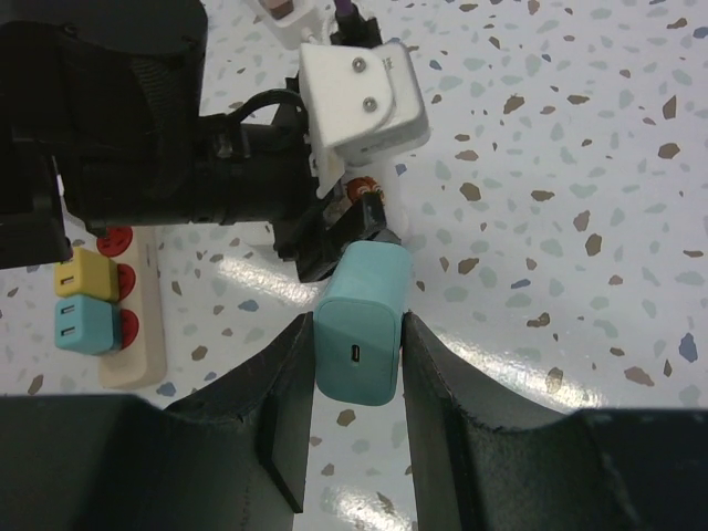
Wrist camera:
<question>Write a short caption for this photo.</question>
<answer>Robot grippers over a speckled surface</answer>
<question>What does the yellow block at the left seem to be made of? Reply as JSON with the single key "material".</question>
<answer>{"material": "plastic"}</answer>
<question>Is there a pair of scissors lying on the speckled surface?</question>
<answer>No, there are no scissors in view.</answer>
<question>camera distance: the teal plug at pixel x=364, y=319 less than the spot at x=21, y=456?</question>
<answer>No</answer>
